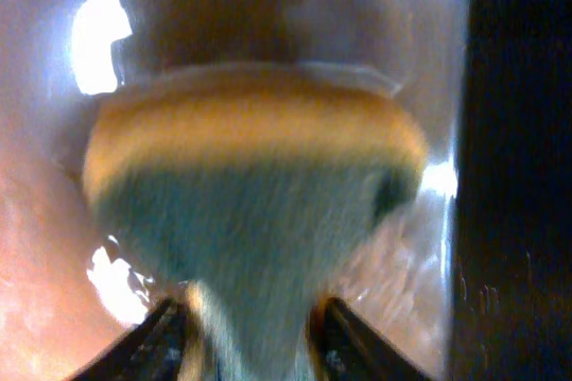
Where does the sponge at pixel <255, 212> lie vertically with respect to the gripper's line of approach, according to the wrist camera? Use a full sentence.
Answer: The vertical component of the sponge at pixel <255, 212>'s offset from the gripper axis, in the wrist image, is 3.8 centimetres up.
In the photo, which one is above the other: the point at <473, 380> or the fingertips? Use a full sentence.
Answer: In the photo, the fingertips are above the point at <473, 380>.
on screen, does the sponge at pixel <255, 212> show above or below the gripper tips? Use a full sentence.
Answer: In the picture, the sponge at pixel <255, 212> is above the gripper tips.
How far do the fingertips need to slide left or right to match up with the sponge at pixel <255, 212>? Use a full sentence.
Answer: The lateral shift required before the jaws line up with the sponge at pixel <255, 212> is 0.1 centimetres to the right.
